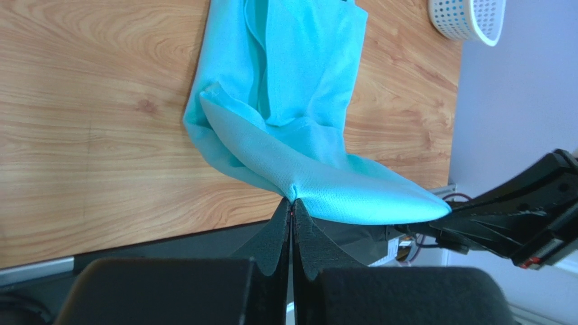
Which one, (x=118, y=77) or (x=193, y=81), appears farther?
(x=193, y=81)

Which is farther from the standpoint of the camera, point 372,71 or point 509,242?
point 372,71

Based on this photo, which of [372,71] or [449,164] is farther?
[449,164]

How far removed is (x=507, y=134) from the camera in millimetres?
729

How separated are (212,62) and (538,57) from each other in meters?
0.788

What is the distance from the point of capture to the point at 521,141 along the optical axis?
2.338 ft

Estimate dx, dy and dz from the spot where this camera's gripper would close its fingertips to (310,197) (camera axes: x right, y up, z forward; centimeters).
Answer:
(1.0, 0.3, 0.1)

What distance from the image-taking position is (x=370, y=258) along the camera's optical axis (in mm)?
523

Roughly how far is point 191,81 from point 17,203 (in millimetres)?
155

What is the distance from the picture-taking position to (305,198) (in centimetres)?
14.9

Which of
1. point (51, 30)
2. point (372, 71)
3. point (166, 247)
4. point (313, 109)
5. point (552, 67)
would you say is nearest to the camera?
point (51, 30)

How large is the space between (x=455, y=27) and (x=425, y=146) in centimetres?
24.4

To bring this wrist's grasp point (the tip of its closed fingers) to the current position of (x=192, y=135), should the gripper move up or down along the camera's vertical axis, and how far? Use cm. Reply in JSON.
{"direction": "up", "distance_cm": 4.5}

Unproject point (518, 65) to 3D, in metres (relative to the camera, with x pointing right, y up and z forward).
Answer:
(0.549, 0.242, 0.705)

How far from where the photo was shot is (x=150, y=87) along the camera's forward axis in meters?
0.243

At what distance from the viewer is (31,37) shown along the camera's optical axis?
0.622 ft

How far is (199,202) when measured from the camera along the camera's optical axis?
0.287m

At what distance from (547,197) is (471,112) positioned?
60.5 centimetres

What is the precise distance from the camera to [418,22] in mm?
565

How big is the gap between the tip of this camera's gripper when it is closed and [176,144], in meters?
0.160

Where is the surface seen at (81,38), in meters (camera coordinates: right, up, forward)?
(-0.152, 0.091, 0.208)

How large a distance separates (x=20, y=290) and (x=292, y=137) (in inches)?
9.70

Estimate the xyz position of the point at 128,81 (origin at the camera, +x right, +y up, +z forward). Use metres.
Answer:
(-0.131, 0.067, 0.232)

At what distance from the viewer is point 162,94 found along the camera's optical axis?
0.251m

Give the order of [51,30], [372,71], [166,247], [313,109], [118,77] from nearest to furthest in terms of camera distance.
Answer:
[51,30]
[118,77]
[166,247]
[313,109]
[372,71]

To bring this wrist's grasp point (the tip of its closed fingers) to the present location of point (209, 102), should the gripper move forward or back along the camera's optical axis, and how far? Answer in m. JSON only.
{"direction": "forward", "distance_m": 0.106}

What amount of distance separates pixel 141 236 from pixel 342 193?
0.189 meters
